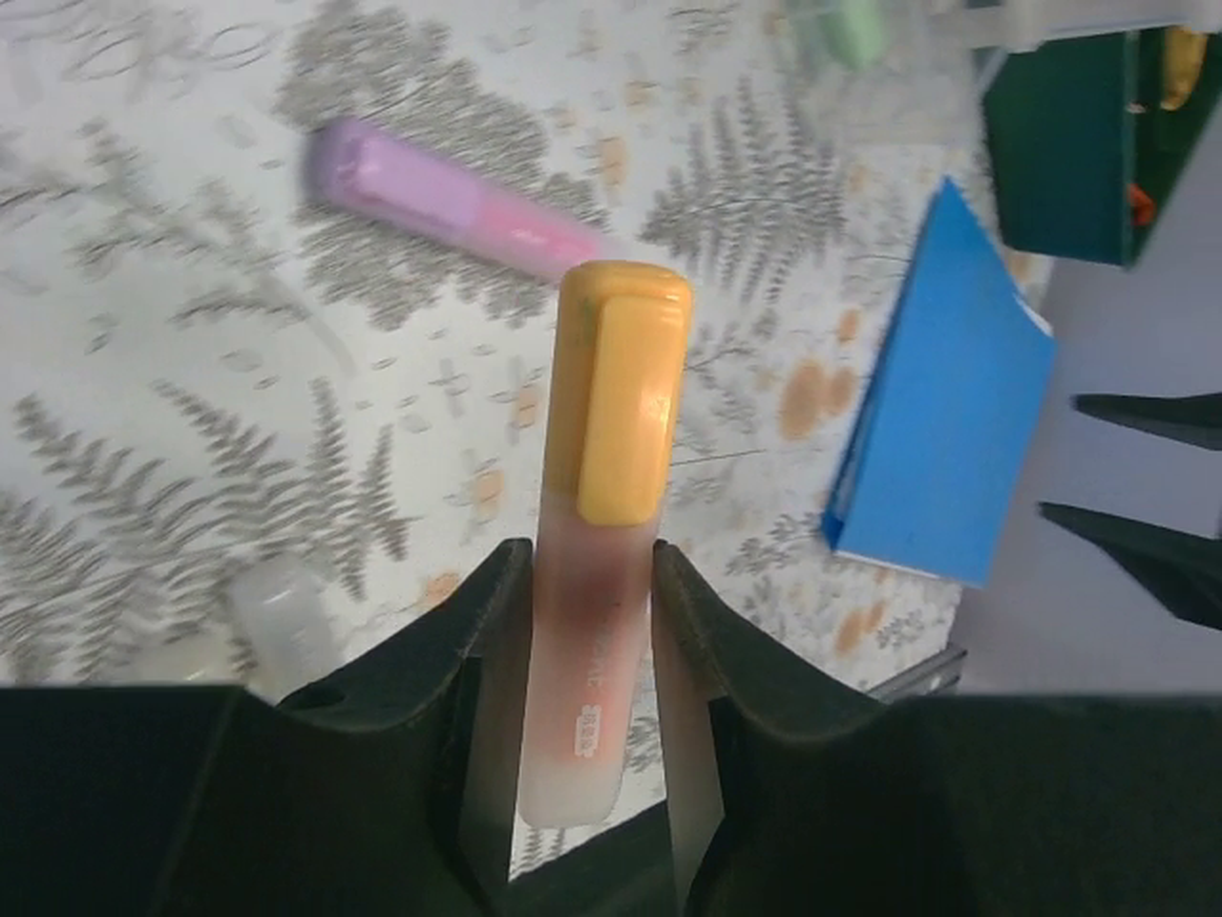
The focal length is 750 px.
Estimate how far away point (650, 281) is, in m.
0.12
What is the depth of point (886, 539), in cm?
51.3
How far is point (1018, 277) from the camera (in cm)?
60.1
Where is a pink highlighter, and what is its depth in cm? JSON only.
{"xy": [379, 176], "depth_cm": 20.2}
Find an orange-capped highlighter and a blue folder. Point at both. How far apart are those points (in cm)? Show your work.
Orange-capped highlighter: at (625, 314), depth ≈ 12.0 cm
Blue folder: at (948, 419), depth ≈ 54.6 cm
Gap in the image plane ≈ 25.3 cm
Depth gap = 54.6 - 12.0 = 42.6 cm
Total distance = √(gap in the image plane² + depth gap²) = √(25.3² + 42.6²) = 49.5 cm
